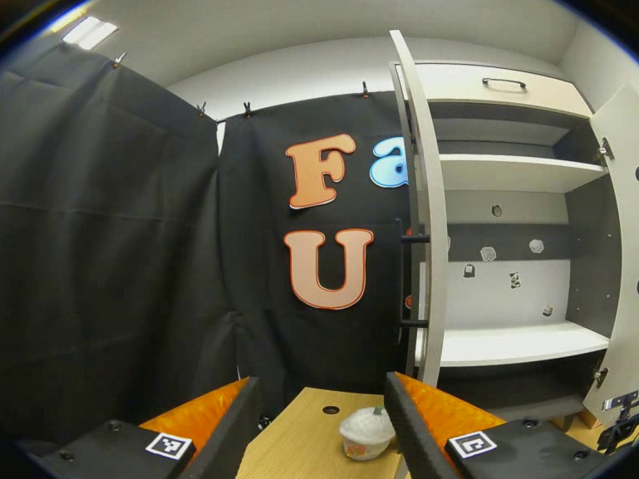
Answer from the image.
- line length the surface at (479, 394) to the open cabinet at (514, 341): 20.6 centimeters.
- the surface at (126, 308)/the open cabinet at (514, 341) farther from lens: The surface at (126, 308).
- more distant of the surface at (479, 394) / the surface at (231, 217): The surface at (231, 217).
